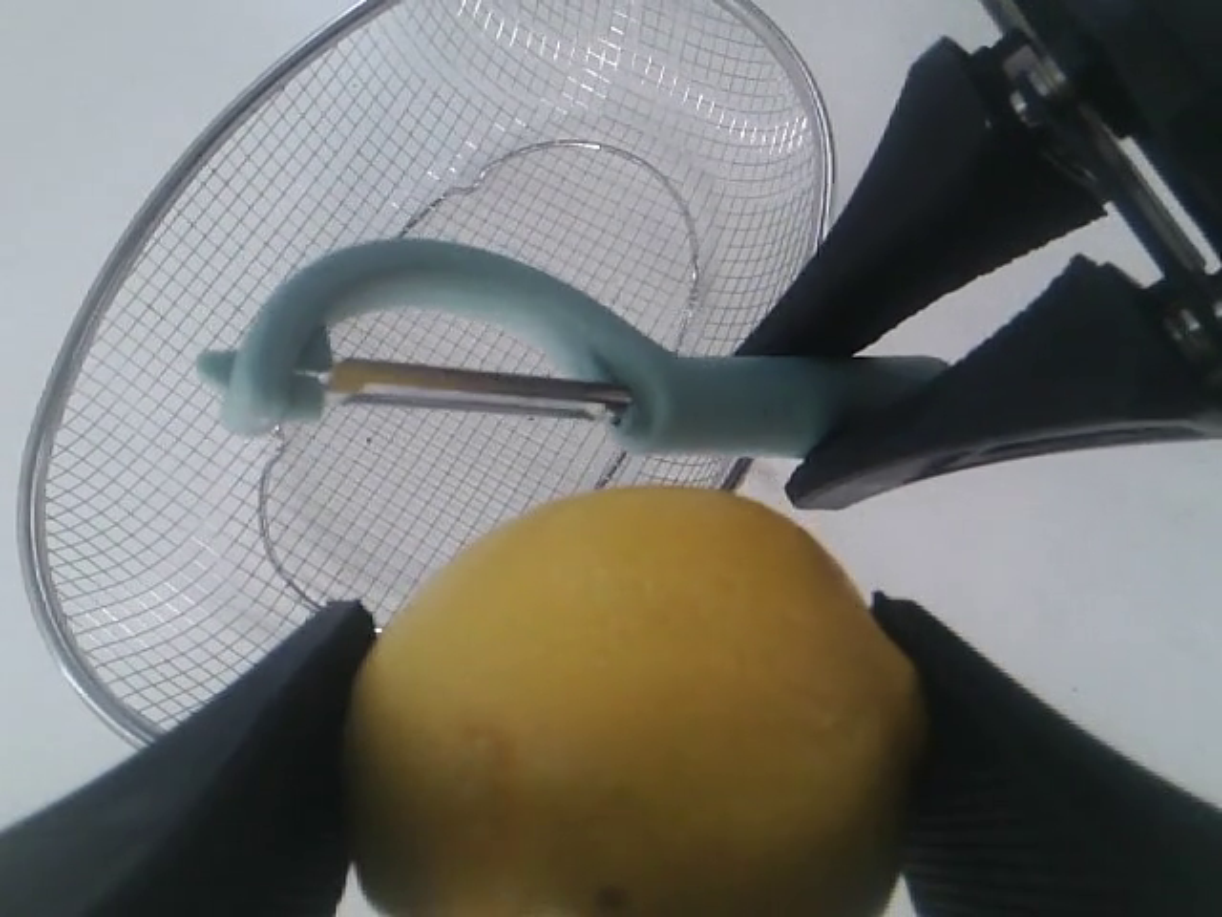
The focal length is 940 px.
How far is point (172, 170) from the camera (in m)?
0.318
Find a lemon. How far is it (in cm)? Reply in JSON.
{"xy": [642, 707], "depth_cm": 8.2}
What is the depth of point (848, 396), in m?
0.176
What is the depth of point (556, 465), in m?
0.344
